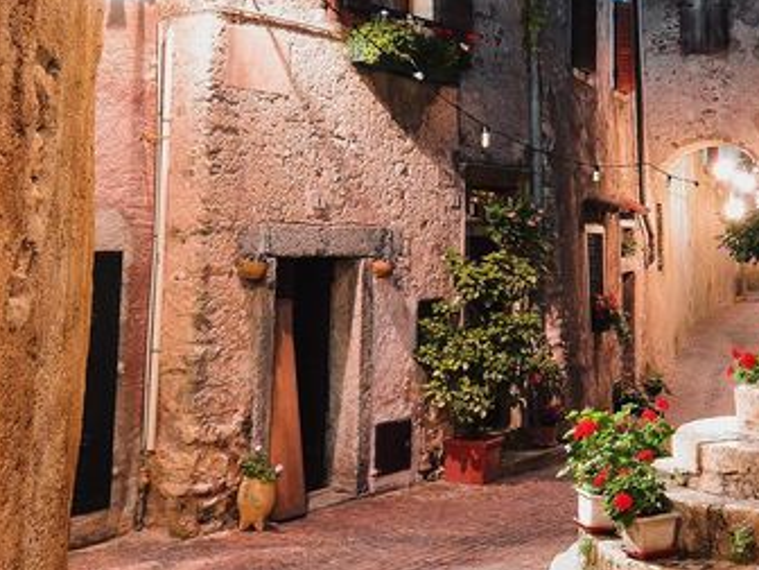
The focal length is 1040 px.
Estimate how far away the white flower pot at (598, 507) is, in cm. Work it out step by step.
Endpoints: (590, 488), (590, 533)
Real span ≈ 29.2 cm
Span in the image = 533 − 488 = 45 px
Distance = focal length × real span ÷ span in the image = 1040 × 29.2 ÷ 45 = 674.8 cm
